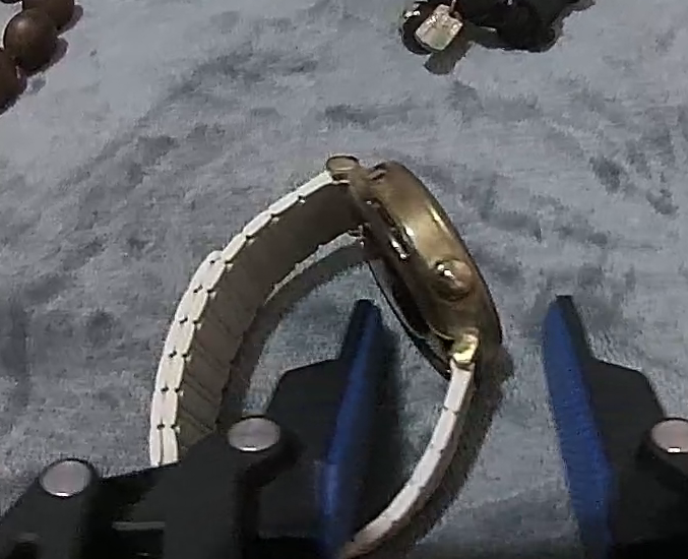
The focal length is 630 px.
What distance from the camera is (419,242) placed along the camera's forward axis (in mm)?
104

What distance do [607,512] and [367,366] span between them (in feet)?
0.149

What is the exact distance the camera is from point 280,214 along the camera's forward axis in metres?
0.131

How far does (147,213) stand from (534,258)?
9.1 cm

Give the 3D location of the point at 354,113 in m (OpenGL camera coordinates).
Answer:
(0.002, 0.044, -0.162)

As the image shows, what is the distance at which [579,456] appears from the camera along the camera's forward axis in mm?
84

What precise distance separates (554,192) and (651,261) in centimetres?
2.9

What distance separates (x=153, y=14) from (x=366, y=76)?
7.9 centimetres

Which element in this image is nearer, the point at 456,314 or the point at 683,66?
the point at 456,314

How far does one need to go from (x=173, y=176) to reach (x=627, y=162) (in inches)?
4.56

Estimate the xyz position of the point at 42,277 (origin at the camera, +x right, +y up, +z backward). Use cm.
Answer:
(-7.3, -0.2, -14.0)

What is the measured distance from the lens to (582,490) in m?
0.081

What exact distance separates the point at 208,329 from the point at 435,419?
1.85 inches

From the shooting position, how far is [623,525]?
6.7 cm

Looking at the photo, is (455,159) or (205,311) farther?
(455,159)

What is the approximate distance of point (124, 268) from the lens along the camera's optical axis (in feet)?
0.462

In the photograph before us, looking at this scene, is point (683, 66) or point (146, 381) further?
point (683, 66)

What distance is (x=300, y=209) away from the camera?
5.22 inches

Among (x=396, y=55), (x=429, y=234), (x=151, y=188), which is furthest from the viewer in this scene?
(x=396, y=55)

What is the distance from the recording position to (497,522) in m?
0.102

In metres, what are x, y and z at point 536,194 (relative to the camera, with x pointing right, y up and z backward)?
(0.046, 0.020, -0.145)

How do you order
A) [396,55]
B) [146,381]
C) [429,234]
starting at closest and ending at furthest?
[429,234], [146,381], [396,55]

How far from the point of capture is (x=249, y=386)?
0.420 feet
